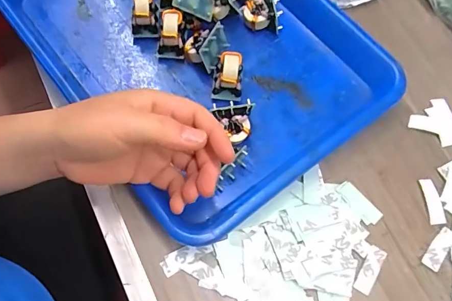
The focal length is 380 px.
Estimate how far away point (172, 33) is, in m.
0.34
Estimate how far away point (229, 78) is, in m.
0.33
